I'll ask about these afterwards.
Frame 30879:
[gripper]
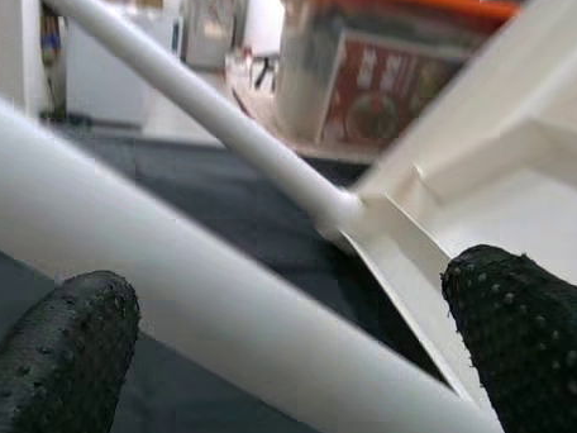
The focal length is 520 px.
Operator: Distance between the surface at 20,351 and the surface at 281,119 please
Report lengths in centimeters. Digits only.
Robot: 94.8
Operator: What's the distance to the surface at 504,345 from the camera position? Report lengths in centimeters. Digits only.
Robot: 8.3
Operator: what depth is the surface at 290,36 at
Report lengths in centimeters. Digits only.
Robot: 95.8
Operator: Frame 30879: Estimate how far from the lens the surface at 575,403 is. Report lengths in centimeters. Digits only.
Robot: 6.7
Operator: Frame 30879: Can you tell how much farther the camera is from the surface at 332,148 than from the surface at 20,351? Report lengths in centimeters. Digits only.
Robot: 86.3
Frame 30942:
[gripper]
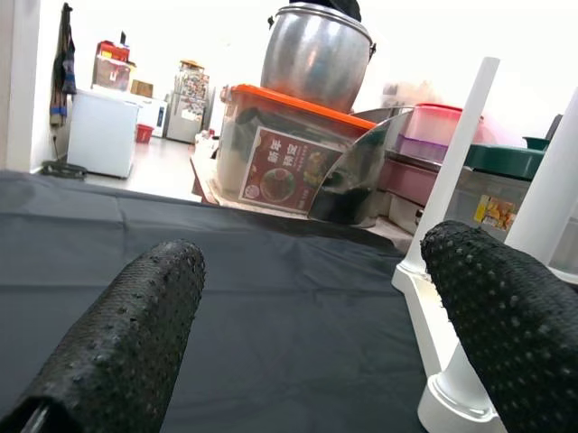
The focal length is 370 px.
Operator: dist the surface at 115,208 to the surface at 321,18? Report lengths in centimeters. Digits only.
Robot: 67.3
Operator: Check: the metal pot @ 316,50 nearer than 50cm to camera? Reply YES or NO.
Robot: NO.
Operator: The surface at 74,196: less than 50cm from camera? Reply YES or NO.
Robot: NO.
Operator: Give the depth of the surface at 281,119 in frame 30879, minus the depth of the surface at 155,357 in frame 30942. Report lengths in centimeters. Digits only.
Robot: 92.5
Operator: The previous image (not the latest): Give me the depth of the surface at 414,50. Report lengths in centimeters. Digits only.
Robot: 88.2
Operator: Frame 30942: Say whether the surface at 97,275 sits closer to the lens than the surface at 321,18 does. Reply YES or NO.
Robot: YES.
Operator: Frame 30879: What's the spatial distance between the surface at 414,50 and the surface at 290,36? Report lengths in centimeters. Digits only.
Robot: 22.6
